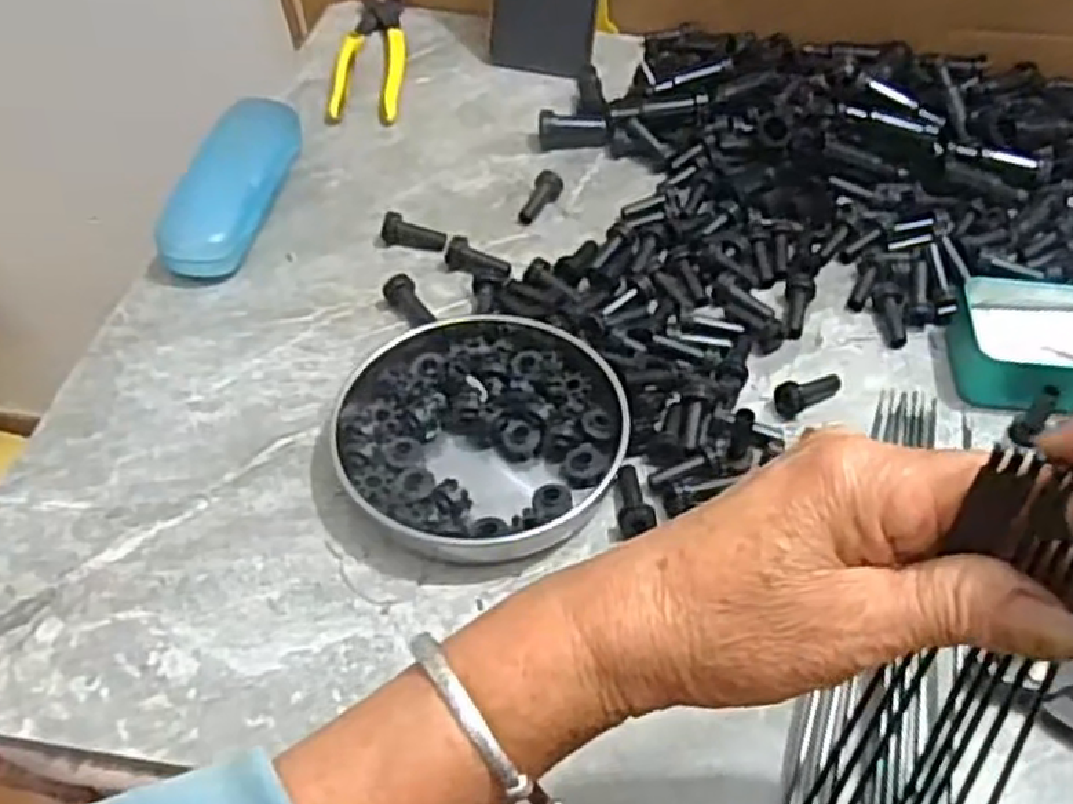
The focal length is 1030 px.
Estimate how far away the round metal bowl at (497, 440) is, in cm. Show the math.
Endpoints: (327, 433), (631, 433)
True size ~ 14.8 cm
Apparent size = 631 - 327 = 304 px
Depth = focal length * true size / apparent size = 1030 * 14.8 / 304 = 50.1 cm
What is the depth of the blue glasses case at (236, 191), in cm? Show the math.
Endpoints: (275, 100), (179, 280)
True size ~ 12.2 cm
Apparent size = sqrt((275 - 179)**2 + (280 - 100)**2) = 204 px
Depth = focal length * true size / apparent size = 1030 * 12.2 / 204 = 61.6 cm
